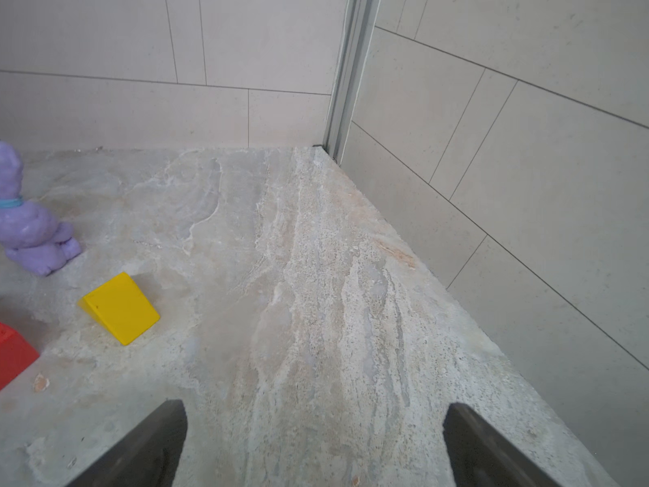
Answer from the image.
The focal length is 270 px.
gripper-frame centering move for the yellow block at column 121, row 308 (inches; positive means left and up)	[+5.8, -1.3]
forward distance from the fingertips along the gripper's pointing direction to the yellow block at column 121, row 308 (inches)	3.9
